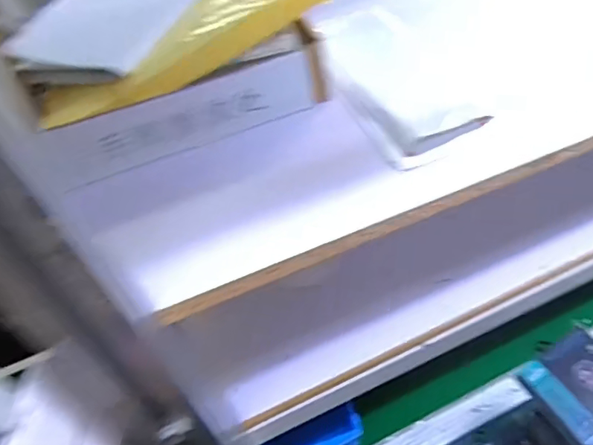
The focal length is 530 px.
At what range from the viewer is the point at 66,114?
0.425 metres

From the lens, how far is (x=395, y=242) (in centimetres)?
59.2

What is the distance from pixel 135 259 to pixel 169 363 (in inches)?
6.12

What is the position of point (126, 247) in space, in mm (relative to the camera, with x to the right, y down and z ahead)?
(-111, 16, 387)

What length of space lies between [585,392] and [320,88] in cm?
39.9

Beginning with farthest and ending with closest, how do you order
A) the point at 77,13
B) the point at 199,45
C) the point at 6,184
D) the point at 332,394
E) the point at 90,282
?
the point at 332,394 → the point at 77,13 → the point at 199,45 → the point at 90,282 → the point at 6,184

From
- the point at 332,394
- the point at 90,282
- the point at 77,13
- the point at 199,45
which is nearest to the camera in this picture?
the point at 90,282

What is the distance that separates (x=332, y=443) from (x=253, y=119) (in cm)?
46.3

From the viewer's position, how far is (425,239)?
59.7 cm

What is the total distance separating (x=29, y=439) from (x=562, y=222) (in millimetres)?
579

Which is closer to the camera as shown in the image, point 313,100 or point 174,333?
point 313,100

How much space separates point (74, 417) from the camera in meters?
0.313

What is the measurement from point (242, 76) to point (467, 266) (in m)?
0.350

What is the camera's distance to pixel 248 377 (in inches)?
22.11

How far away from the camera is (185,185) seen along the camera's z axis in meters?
0.412

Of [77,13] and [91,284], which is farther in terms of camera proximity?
[77,13]

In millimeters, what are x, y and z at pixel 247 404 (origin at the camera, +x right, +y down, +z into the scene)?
(-45, 182, 563)

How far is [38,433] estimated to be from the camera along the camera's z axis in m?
0.288

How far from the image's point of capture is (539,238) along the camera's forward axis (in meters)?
0.617

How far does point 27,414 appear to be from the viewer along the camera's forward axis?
0.285 m

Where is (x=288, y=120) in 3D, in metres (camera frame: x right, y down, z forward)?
(-0.005, -0.084, 0.440)

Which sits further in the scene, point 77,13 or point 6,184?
point 77,13
